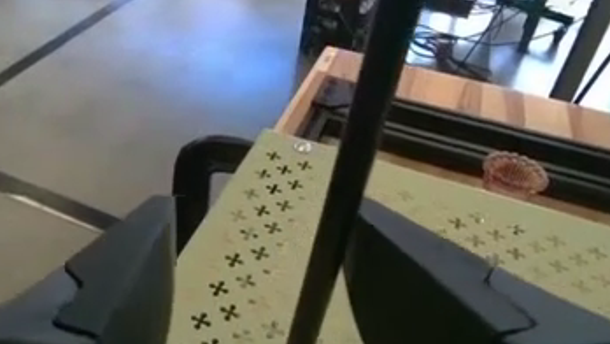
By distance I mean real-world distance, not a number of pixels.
Between point (62, 121) and point (335, 53), the distance is 1.4 m.
Between point (335, 53) and point (62, 121), the one that comes first in depth is point (335, 53).
Of point (505, 14) and point (160, 50), the more distant from the viewpoint is point (505, 14).
